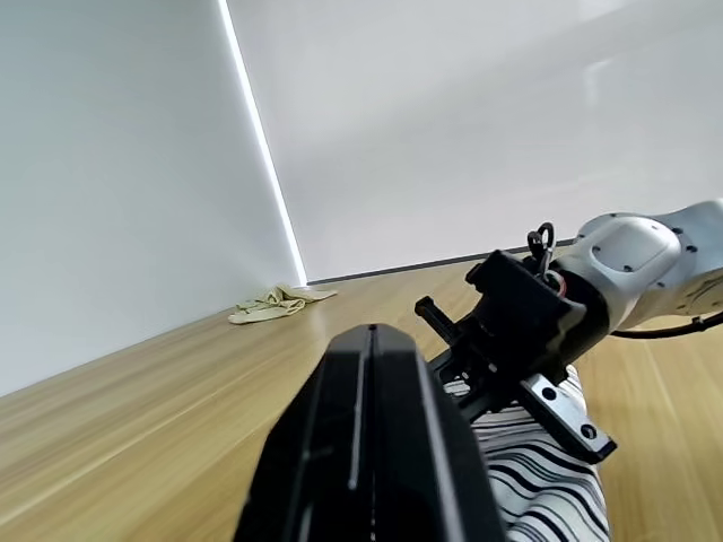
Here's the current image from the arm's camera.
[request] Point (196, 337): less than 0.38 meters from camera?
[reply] No
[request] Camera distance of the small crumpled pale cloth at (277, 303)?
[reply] I'd say 797 millimeters.
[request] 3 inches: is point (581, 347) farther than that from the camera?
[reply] Yes
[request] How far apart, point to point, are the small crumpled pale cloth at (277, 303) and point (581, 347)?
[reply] Straight line: 689 millimeters.
